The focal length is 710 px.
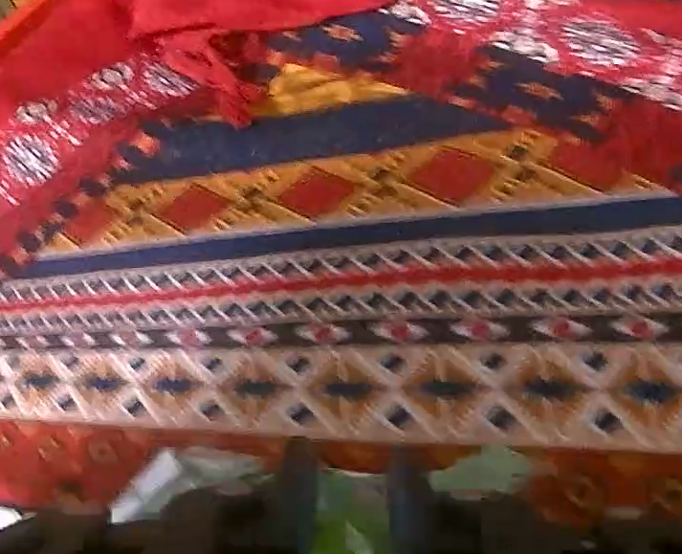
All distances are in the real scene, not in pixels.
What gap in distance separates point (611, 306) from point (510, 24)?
0.402ft

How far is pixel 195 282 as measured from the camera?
238 mm

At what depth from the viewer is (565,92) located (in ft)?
0.77

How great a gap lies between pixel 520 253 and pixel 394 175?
2.20 inches

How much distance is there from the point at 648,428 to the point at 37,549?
14.1cm

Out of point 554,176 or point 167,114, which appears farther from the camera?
point 167,114

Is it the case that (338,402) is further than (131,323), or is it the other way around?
(131,323)

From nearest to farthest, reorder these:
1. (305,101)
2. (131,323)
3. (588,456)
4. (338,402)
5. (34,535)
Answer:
(34,535) → (588,456) → (338,402) → (131,323) → (305,101)

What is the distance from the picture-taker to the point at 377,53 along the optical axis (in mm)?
277

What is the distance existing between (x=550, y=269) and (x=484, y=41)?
10.7cm

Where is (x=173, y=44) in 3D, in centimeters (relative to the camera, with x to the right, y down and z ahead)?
(-7.7, -10.6, 30.8)

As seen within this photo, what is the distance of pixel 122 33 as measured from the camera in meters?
0.32

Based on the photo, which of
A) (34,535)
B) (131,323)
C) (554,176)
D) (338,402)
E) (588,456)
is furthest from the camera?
(131,323)

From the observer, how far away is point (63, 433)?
8.63 inches

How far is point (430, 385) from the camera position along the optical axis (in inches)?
7.44

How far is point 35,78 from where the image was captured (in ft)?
1.03

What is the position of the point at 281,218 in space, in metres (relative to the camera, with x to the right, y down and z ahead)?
(-0.020, -0.020, 0.243)

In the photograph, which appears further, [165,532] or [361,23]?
[361,23]

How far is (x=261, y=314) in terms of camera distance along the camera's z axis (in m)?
0.22

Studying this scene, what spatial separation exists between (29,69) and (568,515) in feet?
1.00

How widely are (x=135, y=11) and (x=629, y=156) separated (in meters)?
0.23

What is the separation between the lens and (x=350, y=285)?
8.53 inches

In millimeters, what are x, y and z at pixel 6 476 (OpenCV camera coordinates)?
(-114, 67, 216)
